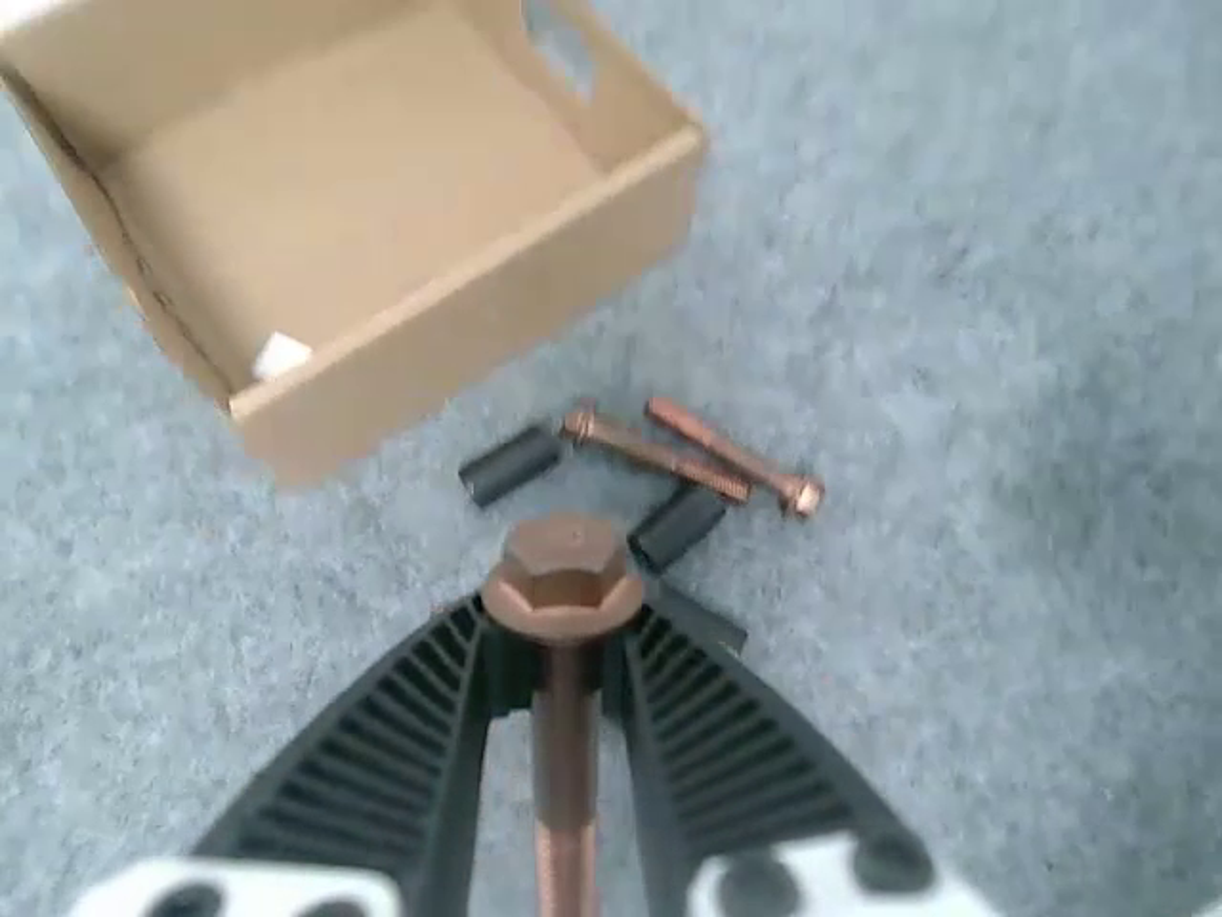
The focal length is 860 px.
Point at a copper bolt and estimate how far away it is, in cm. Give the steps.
Location: (799, 491)
Edges: (645, 411), (818, 504)
Size in the image = sqrt((818 - 645)**2 + (504 - 411)**2) = 196 px
Actual size ~ 7.5 cm
Distance from the camera = focal length * actual size / size in the image = 860 * 7.5 / 196 = 32.9 cm
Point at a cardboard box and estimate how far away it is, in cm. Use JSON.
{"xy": [379, 182], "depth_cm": 37.3}
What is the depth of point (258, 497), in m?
0.319
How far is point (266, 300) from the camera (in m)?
0.348
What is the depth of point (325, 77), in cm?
39.3
